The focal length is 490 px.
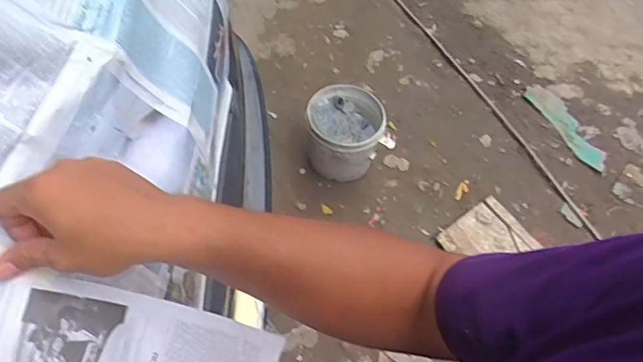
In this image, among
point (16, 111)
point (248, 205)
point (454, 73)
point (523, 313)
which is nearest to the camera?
point (523, 313)

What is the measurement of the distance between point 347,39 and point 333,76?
8.48 inches

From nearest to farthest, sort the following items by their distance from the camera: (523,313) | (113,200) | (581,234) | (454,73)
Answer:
(523,313)
(113,200)
(581,234)
(454,73)

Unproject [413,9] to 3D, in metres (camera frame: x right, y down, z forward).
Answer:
(0.418, -0.783, 2.252)

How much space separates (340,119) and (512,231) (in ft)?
2.297

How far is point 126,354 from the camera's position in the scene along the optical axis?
0.412 m

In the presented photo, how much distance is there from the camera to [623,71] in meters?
2.122

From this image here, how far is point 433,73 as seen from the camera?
2.037 m

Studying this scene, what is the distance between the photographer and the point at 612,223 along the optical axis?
1.791 meters

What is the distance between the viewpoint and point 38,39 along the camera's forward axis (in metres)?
0.407

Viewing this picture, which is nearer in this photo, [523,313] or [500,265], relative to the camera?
[523,313]

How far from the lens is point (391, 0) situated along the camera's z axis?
229.9 centimetres

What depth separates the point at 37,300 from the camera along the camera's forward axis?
38.0cm

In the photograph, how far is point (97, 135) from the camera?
0.450 metres

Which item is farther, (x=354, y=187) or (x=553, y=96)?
(x=553, y=96)

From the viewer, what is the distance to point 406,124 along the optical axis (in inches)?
75.13

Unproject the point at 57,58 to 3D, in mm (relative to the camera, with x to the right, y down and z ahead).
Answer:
(-228, -105, 418)

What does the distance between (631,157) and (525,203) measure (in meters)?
0.500

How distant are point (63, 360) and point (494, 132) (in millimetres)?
1779

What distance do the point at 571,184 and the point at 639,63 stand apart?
0.766 m

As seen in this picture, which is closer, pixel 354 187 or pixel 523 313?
pixel 523 313

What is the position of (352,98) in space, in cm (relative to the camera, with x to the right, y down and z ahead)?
(10.5, -27.9, 167.3)

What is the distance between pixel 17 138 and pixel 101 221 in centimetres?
11.7
